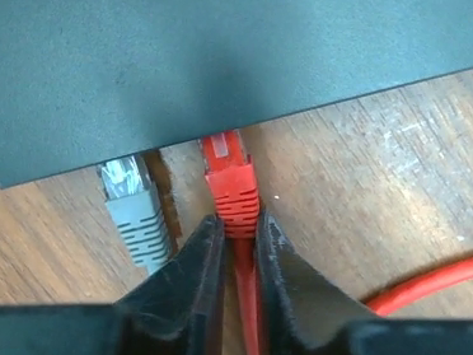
Prompt: Is the red plug at (232,181) the wrong answer to 'which is more to the right in this image, the red plug at (232,181) or the grey plug at (130,200)?'
Response: no

Prompt: From the viewpoint of someone standing in front of the camera but facing away from the lens, on which side, right or left, does the switch at (247,3) sit relative to the grey plug at (130,200)?
Response: right

